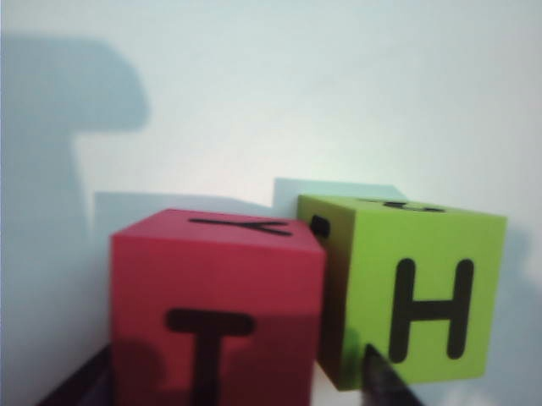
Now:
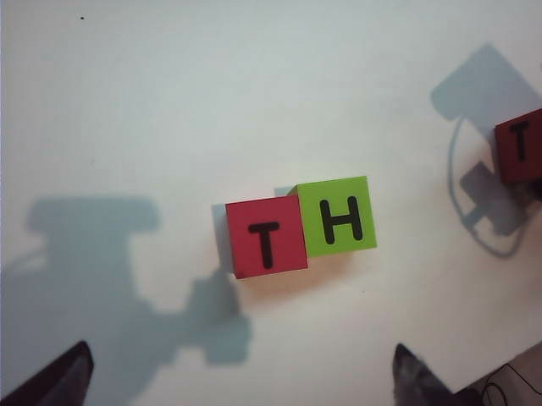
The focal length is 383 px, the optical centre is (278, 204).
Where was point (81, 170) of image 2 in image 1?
out of view
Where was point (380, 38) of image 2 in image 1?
out of view
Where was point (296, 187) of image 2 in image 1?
[354, 213]
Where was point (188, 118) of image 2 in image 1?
out of view
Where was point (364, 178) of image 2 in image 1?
[503, 219]
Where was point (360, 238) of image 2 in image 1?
[458, 354]
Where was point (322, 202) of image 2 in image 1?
[402, 264]
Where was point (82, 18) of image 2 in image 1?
out of view
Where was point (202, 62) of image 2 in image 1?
out of view
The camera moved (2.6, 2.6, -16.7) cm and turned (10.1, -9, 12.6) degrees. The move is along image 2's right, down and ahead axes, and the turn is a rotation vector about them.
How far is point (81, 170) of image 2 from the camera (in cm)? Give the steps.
In image 1: out of view, so can't triangulate
Depth ≈ 29.6 cm
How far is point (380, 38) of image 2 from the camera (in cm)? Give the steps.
In image 1: out of view, so can't triangulate
Depth ≈ 33.7 cm
